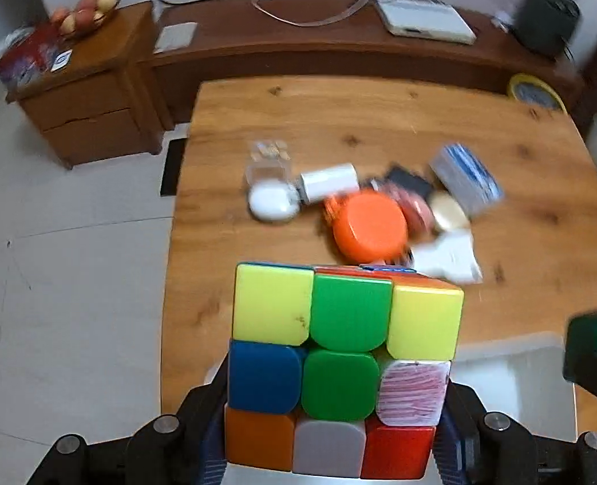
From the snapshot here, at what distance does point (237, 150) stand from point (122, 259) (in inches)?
32.66

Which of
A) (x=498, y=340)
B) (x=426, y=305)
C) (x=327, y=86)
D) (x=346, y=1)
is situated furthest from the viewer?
(x=346, y=1)

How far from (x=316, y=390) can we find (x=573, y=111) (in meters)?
1.82

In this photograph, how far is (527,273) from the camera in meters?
0.35

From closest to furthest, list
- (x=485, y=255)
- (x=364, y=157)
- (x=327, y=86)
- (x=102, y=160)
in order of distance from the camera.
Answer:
(x=485, y=255), (x=364, y=157), (x=327, y=86), (x=102, y=160)

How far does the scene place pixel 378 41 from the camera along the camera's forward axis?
0.99 meters

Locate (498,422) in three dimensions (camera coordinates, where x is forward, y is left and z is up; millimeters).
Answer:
(68, -49, -44)

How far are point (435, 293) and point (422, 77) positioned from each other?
1.28m

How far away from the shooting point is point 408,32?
991mm

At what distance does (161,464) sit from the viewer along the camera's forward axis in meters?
0.06

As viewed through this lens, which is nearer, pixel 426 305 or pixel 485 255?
pixel 426 305

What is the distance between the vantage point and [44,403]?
2.764 ft

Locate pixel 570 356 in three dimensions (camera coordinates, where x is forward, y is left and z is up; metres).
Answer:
(0.137, -0.142, -0.058)

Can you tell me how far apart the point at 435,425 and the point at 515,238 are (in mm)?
374

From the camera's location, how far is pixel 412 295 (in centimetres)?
7.7

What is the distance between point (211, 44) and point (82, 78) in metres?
0.42

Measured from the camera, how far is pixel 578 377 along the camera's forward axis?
5.04 inches

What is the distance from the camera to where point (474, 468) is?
5.9cm

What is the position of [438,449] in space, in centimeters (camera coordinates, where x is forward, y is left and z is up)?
(7.7, -3.7, -5.5)

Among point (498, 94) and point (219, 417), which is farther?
point (498, 94)

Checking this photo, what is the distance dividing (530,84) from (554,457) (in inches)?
57.25

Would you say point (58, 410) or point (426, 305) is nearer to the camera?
point (426, 305)

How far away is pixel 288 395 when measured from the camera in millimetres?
79
